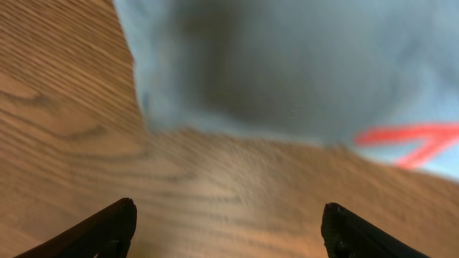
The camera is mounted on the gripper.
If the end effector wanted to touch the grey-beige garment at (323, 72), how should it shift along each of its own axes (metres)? right 0.046 m, up 0.047 m, forward 0.045 m
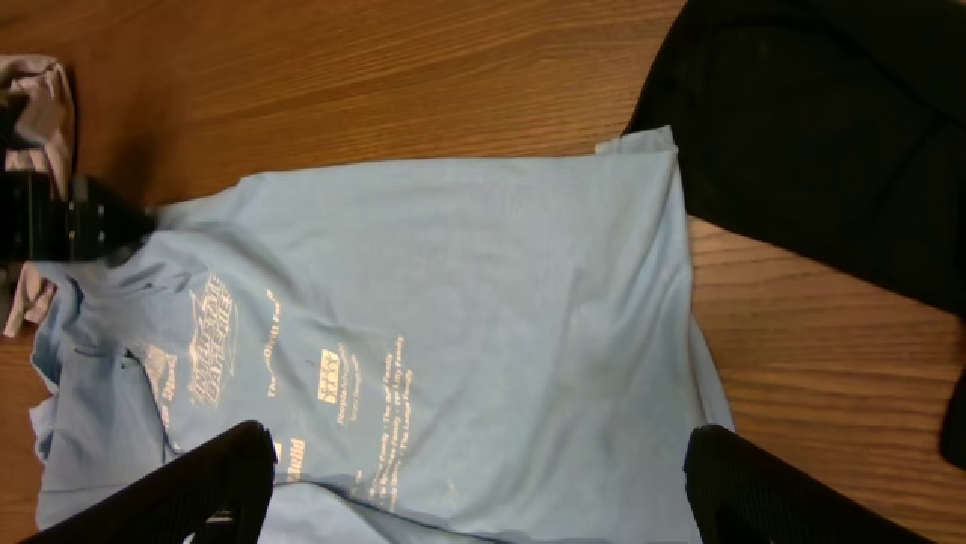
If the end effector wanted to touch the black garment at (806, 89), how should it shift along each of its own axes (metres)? right 0.173 m, up 0.051 m, forward 0.203 m
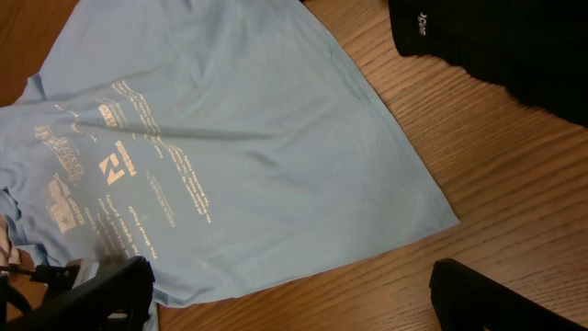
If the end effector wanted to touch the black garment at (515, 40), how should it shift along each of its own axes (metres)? right 0.164 m, up 0.064 m, forward 0.164 m
